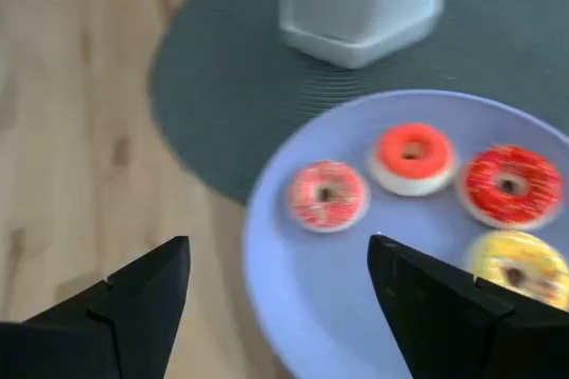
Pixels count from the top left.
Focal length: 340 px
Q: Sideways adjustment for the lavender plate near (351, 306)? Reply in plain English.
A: From here, 51 mm to the right.
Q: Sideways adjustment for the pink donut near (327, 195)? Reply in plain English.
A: From here, 40 mm to the right.
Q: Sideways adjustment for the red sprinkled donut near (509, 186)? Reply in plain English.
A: From here, 134 mm to the right.
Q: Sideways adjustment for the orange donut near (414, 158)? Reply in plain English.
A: From here, 91 mm to the right.
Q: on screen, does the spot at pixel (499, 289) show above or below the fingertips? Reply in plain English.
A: The spot at pixel (499, 289) appears below the fingertips in the image.
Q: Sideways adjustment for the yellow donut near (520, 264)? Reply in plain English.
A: From here, 127 mm to the right.
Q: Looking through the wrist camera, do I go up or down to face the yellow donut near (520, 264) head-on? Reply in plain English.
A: Down.
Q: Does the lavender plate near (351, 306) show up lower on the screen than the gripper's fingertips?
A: Yes.
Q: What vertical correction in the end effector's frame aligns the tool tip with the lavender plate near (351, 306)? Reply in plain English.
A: Move 83 mm down.
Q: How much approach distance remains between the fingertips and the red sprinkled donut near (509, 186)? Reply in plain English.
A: Estimated 81 mm.
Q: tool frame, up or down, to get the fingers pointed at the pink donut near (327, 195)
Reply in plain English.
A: Move the gripper down.
